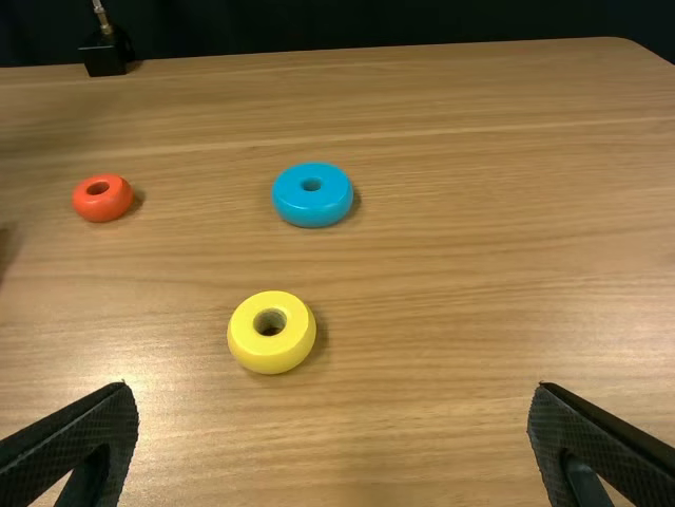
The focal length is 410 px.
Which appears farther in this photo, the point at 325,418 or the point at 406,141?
the point at 406,141

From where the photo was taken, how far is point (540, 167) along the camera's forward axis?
0.357 metres

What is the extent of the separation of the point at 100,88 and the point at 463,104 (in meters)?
0.427

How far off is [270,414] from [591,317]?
0.198 metres

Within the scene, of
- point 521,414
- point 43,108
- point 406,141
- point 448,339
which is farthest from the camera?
point 43,108

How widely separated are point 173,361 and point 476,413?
167 millimetres

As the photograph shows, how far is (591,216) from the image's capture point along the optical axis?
1.020 feet

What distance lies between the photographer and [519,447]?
19.6 centimetres

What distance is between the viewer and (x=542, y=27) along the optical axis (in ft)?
2.003

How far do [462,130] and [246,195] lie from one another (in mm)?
222

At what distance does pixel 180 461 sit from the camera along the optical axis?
19.5 cm

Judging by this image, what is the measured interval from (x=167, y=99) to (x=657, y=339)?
0.496 meters

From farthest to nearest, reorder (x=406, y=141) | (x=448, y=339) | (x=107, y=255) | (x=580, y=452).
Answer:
(x=406, y=141) > (x=107, y=255) > (x=448, y=339) > (x=580, y=452)

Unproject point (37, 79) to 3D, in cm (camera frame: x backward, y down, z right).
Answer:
(-51.3, -22.3, -37.2)

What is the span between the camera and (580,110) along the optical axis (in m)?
0.428

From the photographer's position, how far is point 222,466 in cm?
19.3

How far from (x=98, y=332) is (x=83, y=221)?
0.116 metres

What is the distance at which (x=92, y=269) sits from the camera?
0.283m

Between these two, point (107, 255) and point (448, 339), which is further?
point (107, 255)

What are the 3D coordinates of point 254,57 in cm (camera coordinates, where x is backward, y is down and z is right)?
(-54.5, -26.5, -10.2)

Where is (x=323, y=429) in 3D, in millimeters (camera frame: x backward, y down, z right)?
(-204, 87, -4)

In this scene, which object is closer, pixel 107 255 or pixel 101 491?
pixel 101 491

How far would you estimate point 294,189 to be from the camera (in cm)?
30.7
